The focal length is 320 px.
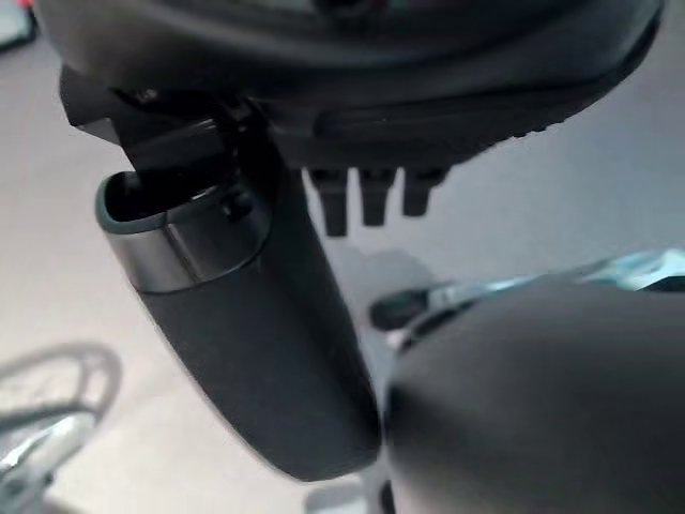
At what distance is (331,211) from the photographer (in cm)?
15.2

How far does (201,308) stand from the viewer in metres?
0.060

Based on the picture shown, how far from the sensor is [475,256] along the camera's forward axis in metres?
0.615

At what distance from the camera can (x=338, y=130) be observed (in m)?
0.059

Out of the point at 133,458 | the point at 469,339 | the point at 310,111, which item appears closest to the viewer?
the point at 310,111

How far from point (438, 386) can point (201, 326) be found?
0.070 meters

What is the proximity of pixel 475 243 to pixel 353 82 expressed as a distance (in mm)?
624

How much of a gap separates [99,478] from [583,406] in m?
0.760

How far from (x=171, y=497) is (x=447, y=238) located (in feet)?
2.194

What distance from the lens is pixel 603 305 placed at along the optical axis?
0.084 m

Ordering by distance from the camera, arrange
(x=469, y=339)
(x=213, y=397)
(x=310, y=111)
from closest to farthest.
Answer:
(x=310, y=111) < (x=213, y=397) < (x=469, y=339)

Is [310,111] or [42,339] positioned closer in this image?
[310,111]

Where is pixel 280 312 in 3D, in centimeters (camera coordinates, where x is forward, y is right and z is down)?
(6.4, -1.2, 0.9)

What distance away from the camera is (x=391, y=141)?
2.47 inches

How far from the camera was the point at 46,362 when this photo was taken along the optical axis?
0.596 m

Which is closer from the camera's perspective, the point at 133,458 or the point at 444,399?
the point at 444,399

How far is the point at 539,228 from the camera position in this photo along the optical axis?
2.041 ft

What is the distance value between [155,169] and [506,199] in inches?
27.17

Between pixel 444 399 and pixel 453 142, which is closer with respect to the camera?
pixel 453 142

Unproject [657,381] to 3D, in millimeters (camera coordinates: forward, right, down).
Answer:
(60, 60, 22)

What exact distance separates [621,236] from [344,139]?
77.0cm

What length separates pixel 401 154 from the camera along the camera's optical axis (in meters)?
0.066

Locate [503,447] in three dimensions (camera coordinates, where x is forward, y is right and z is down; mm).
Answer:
(63, 32, 35)
